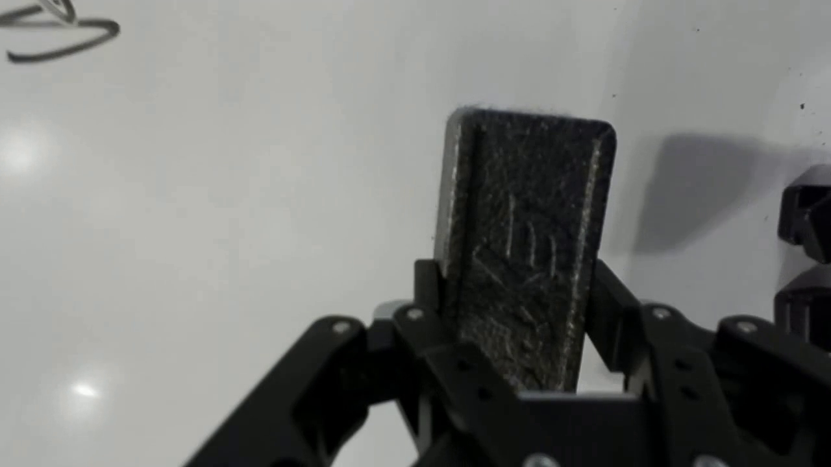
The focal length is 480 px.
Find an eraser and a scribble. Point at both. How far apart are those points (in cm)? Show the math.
Eraser: pixel (529, 194), depth ≈ 15.1 cm
Scribble: pixel (66, 52), depth ≈ 21.4 cm
Difference across the image ≈ 20.5 cm
Depth difference = 21.4 − 15.1 = 6.3 cm
Total distance = √(difference across the image² + depth difference²) = √(20.5² + 6.3²) = 21.4 cm
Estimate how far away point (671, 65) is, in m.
0.242
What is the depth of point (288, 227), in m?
0.231
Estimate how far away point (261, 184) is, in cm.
22.8
